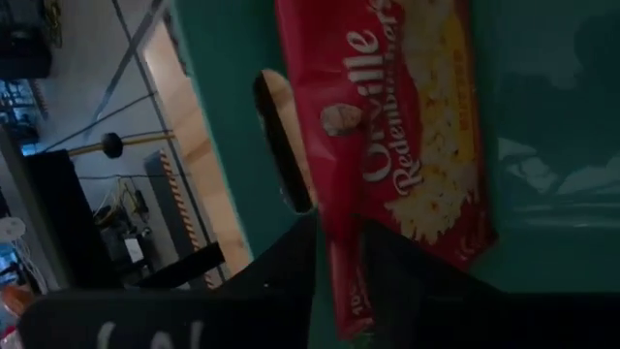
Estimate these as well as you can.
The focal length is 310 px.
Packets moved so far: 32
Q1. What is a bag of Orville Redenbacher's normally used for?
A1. It is normally used for making popcorn to eat as a snack.

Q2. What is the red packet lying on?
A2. The red packet is lying on a green surface that has a slot cut in it.

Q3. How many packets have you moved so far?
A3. 32 packets

Q4. What about the red packet seen at (407, 126), within 30 mm of the jaw tips?
A4. nope

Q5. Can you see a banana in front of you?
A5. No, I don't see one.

